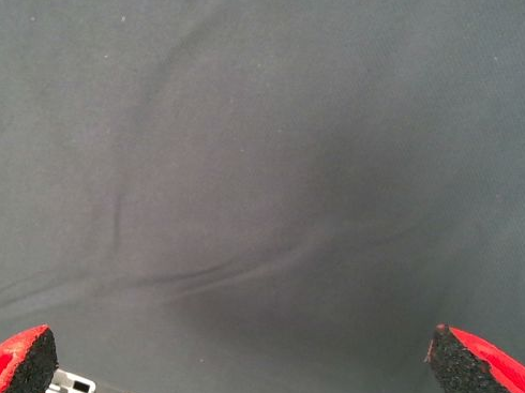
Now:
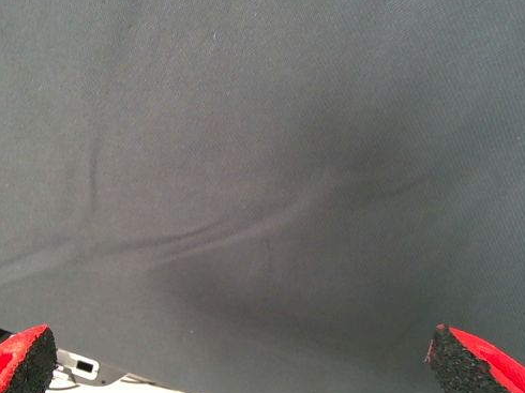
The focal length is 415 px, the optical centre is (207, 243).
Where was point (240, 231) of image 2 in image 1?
[249, 271]
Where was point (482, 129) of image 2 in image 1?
[466, 187]
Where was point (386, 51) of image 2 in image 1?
[381, 120]
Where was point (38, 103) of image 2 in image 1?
[71, 153]
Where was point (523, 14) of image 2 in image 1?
[497, 94]
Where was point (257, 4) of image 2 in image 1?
[270, 77]
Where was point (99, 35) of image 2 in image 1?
[129, 98]
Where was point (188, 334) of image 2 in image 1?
[197, 363]
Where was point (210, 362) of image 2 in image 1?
[217, 389]
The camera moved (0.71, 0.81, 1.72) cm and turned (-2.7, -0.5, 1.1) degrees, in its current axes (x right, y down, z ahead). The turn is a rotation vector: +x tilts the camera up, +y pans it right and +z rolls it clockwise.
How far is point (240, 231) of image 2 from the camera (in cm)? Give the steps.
In image 1: (249, 271)
Lens distortion: small
With the camera's turn undone = (249, 271) rotated by (2.7, 0.5, -1.1) degrees = (253, 251)
Disparity in y = 251 - 231 = 20 px
Pixels from centre = 251 - 243 = 8 px
Depth = (focal length * move down - pixels from centre * move ahead) / disparity = (415 * 0.81 - 8 * 1.72) / 20 = (336.15 - 13.76) / 20 = 322.39 / 20 = 16.1 cm
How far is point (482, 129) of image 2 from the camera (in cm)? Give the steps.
In image 1: (466, 187)
Lens distortion: small
With the camera's turn undone = (466, 187) rotated by (2.7, 0.5, -1.1) degrees = (472, 161)
Disparity in y = 161 - 129 = 32 px
Pixels from centre = 161 - 243 = -82 px
Depth = (focal length * move down - pixels from centre * move ahead) / disparity = (415 * 0.81 - (-82) * 1.72) / 32 = (336.15 - (-141.04)) / 32 = 477.19 / 32 = 14.9 cm
